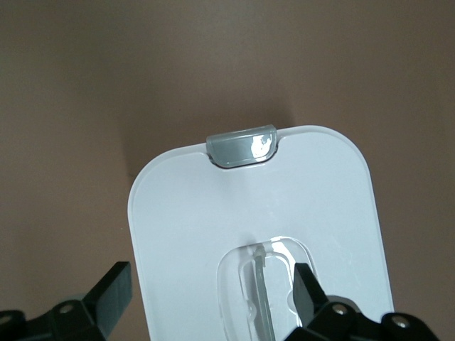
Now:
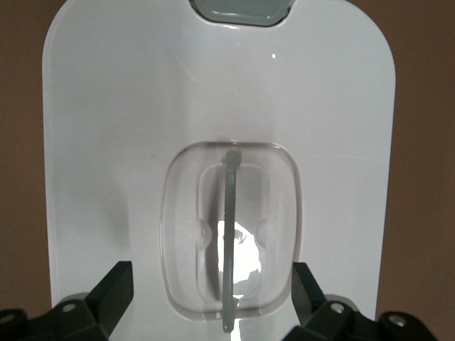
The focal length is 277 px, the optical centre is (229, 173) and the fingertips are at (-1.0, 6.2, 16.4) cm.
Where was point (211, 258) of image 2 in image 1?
[259, 326]
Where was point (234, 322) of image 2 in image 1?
out of view
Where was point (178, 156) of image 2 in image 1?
[222, 260]
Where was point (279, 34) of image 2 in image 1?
[274, 164]
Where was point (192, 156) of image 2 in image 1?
[232, 257]
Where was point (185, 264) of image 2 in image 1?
[242, 332]
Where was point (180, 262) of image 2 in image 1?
[237, 331]
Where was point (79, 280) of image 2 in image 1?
out of view
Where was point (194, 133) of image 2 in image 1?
[230, 242]
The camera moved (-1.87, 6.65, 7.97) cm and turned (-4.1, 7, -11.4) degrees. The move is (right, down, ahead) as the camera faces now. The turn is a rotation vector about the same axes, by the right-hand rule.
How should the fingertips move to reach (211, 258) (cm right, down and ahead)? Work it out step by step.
Match in image 1: (259, 326)
Lens distortion: small
Corrected for the turn = (259, 326) rotated by (4.1, -7, 11.4) degrees = (197, 301)
Shift in y = 301 - 258 = 43 px
Pixels from centre = 301 - 173 = 128 px
Depth = (focal length × move down - pixels from centre × move ahead) / shift = (277 × 6.65 - 128 × 7.97) / 43 = (1842.05 - 1020.16) / 43 = 821.89 / 43 = 19.1 cm
Right of the camera = (x - centre x) × depth / focal length = (211 - 229) × 19.1 / 277 = -1.2 cm
Down from the camera = (y - centre y) × depth / focal length = (258 - 173) × 19.1 / 277 = 5.9 cm
From the fingertips = (right, down, depth) - fingertips = (-1.2, 5.9, 19.1) - (-1.0, 6.2, 16.4) = (-0.2, -0.3, 2.7) cm
Between the fingers? no
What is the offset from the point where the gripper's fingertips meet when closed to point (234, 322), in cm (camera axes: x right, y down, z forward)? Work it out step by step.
Match in image 1: out of view, so can't triangulate
Depth by eye ≈ 19.5 cm
Right of the camera = (x - centre x) × depth / focal length = (234 - 229) × 19.5 / 277 = 0.4 cm
Down from the camera = (y - centre y) × depth / focal length = (322 - 173) × 19.5 / 277 = 10.5 cm
From the fingertips = (right, down, depth) - fingertips = (0.4, 10.5, 19.5) - (-1.0, 6.2, 16.4) = (1.4, 4.3, 3.1) cm
Between the fingers? no
